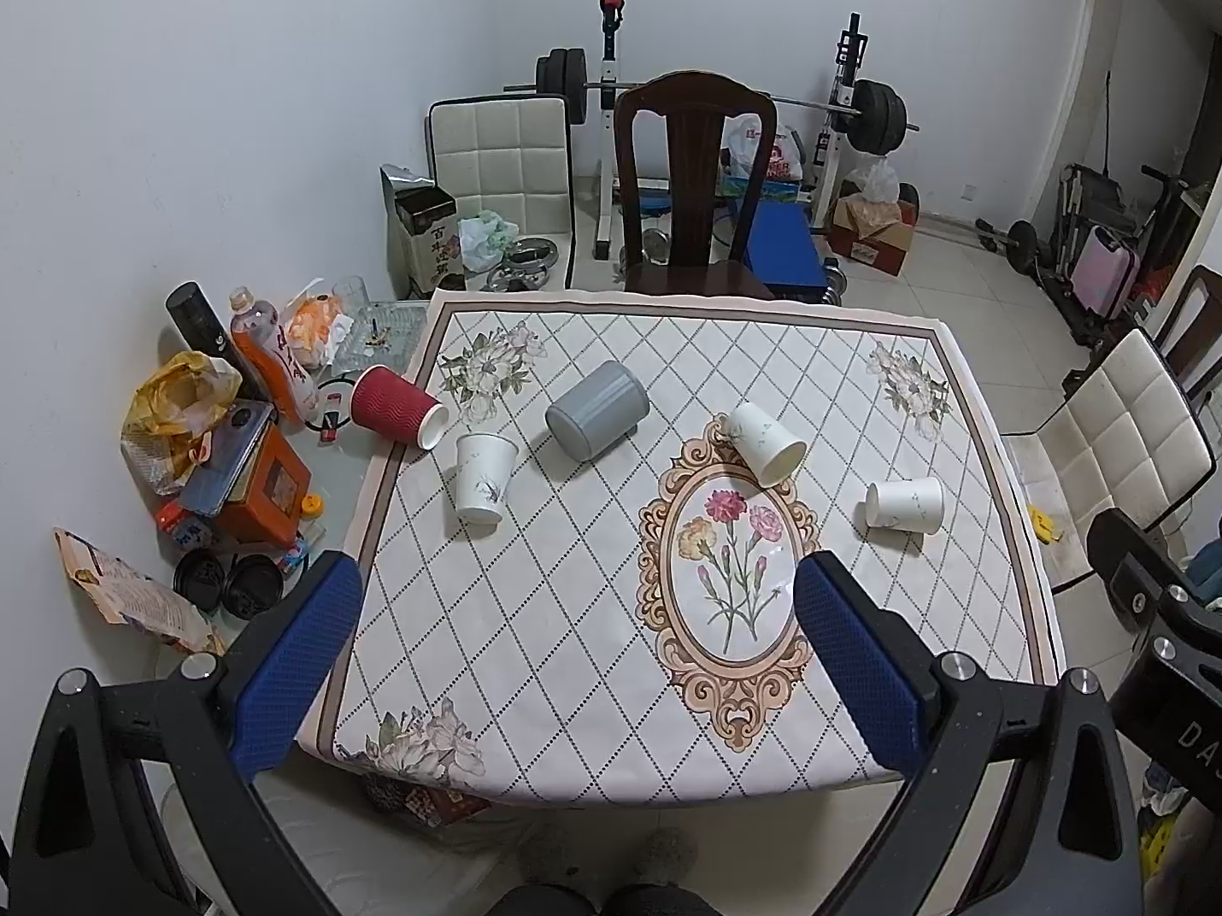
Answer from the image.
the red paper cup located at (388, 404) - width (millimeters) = 74
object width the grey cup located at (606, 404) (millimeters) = 78
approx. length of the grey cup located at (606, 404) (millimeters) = 118
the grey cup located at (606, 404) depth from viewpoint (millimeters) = 594
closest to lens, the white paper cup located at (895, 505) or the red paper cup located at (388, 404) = white paper cup
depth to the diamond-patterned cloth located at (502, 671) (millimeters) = 471
